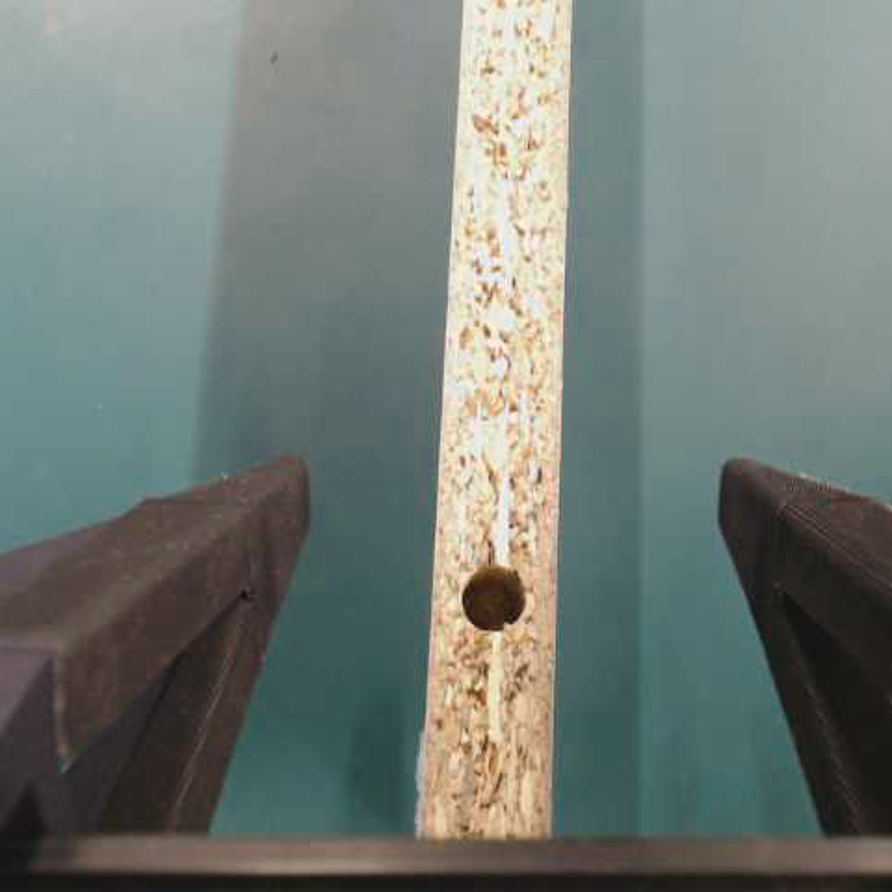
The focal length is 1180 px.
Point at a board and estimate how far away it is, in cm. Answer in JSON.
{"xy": [504, 279], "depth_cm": 14.6}
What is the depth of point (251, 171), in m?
0.20
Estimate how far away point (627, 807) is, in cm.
17.9
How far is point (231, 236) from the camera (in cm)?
19.9
